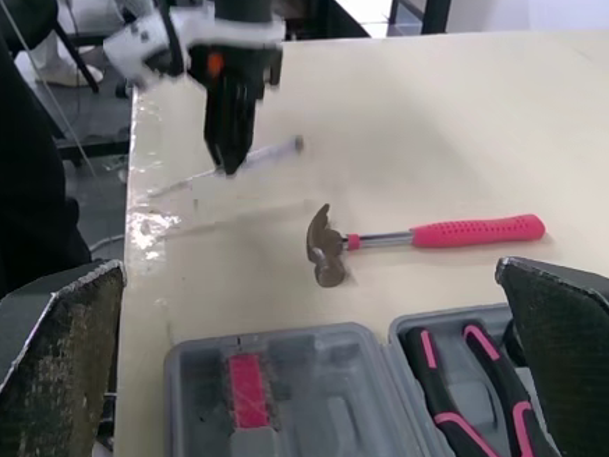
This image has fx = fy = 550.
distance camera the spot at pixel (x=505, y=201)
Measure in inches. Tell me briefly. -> That's 18.3 inches.
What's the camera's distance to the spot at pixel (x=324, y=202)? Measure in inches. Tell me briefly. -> Looks like 17.2 inches.
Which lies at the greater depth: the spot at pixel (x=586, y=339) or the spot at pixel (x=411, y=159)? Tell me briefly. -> The spot at pixel (x=411, y=159) is the more distant one.
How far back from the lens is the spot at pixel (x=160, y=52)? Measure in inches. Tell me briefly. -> I'd estimate 13.7 inches.
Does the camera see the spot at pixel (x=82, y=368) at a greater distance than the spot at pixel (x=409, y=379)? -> No.
